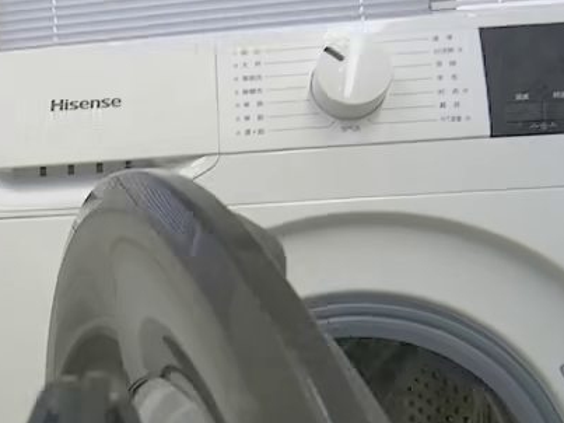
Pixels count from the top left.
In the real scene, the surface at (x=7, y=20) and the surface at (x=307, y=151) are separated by 90.6 centimetres, point to point.
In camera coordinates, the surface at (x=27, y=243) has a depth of 49.1 centimetres.
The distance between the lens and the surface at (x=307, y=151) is 53.1 centimetres.
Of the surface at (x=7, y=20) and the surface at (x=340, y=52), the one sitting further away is the surface at (x=7, y=20).
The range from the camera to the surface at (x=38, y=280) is 48.9 centimetres.
